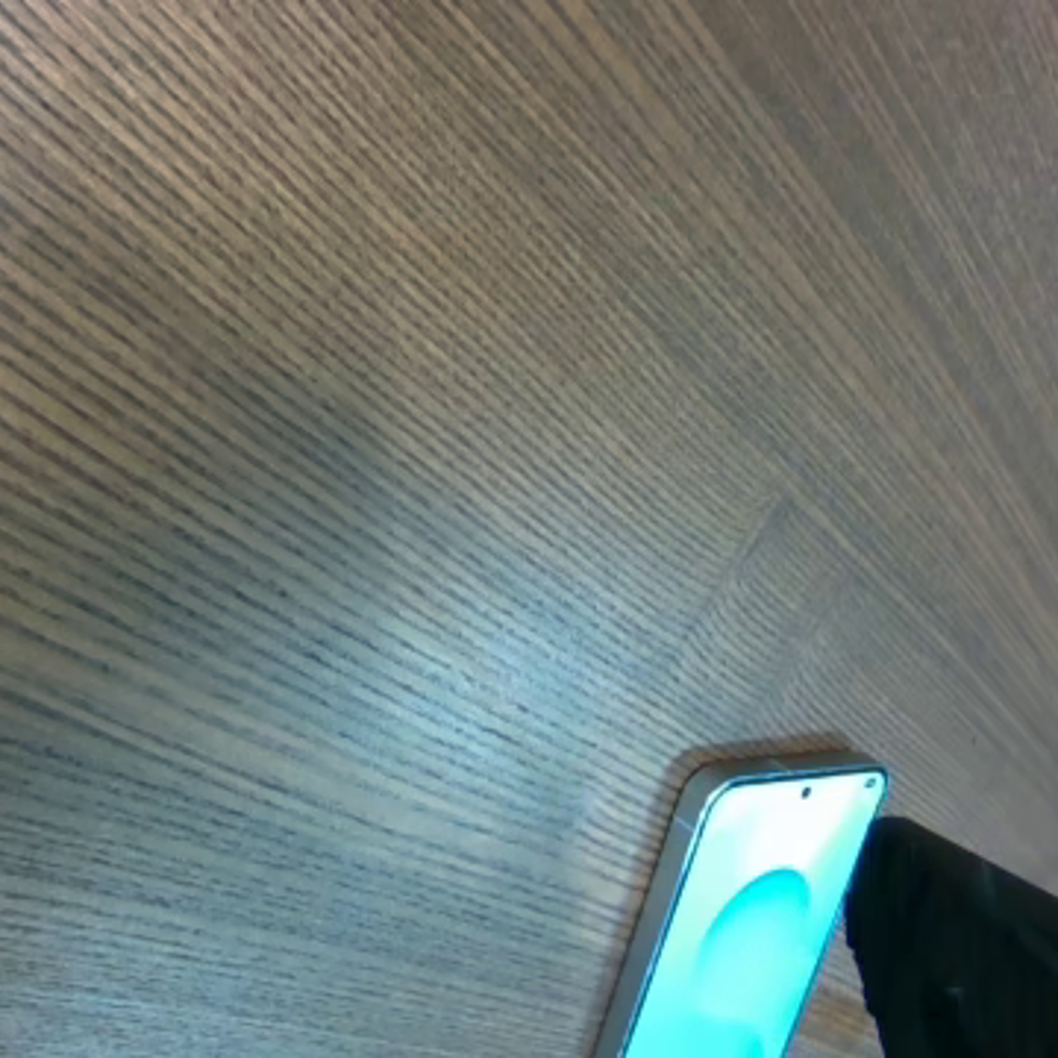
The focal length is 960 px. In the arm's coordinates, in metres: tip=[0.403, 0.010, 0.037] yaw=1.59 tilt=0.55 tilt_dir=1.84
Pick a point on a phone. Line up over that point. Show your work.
Phone: pixel (768, 827)
Spot straight below the gripper: (205, 662)
Gap right in the picture ≈ 0.128 m
Gap up in the picture ≈ -0.070 m
Picture right, in the arm's axes = (cos(yaw), sin(yaw)) = (cos(1.59), sin(1.59)) = (-0.019, 1.000)
Picture up, in the arm's axes = (-sin(yaw), cos(yaw)) = (-1.000, -0.019)
Move = gap right × picture right + gap up × picture up = 0.128 × (-0.019, 1.000) + (-0.070) × (-1.000, -0.019) = (0.068, 0.129) m
Goal = tip + move = (0.403, 0.010) + (0.068, 0.129) = (0.471, 0.139) m
Length of the move = √(0.068² + 0.129²) = 0.146 m
Lined up to begin with (within 0.02 m)? 0.146 ≥ 0.02, so no
